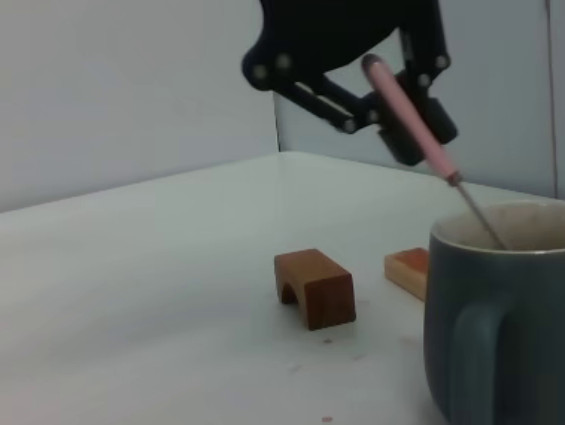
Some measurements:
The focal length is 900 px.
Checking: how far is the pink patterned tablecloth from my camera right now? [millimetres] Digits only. not in frame
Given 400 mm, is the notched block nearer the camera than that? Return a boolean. false
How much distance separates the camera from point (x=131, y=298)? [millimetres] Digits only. 612
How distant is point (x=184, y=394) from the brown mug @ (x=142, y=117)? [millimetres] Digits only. not in the image
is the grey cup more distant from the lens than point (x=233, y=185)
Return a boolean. false
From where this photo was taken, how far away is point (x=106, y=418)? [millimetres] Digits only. 446
